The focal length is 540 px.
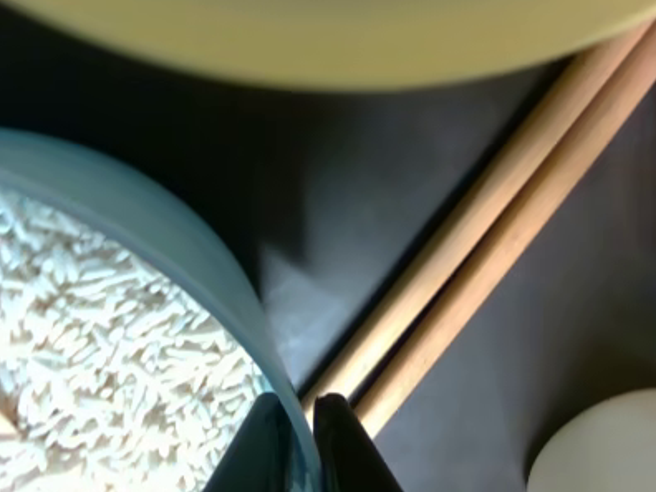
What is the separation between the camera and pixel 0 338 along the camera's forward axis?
0.098 metres

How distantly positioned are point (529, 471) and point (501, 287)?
0.065 m

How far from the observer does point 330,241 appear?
11.1 cm

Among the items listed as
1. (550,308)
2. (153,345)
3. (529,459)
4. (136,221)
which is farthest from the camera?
(529,459)

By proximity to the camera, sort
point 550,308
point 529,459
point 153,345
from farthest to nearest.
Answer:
point 529,459
point 550,308
point 153,345

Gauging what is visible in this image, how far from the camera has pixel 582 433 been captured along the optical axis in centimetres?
13.7

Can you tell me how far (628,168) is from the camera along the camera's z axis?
113 mm

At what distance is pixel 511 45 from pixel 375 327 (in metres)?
0.062

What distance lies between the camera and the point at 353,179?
10.5 cm

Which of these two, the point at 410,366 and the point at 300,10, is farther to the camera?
the point at 410,366

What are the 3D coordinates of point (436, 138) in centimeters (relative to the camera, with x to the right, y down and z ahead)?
(2.1, -2.1, 10.4)

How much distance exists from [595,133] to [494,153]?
0.060 ft

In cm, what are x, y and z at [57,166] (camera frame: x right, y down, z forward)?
(-4.0, -1.2, 7.8)

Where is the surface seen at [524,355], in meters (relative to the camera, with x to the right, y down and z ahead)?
(0.048, 0.027, 0.134)

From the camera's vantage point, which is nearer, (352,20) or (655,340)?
(352,20)

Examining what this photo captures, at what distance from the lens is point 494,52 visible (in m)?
0.079

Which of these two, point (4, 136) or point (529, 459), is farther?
point (529, 459)

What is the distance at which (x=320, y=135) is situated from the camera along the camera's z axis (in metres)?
0.099

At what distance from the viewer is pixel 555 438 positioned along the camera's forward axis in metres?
0.143

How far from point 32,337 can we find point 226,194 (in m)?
0.045

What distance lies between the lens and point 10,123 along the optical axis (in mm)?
90
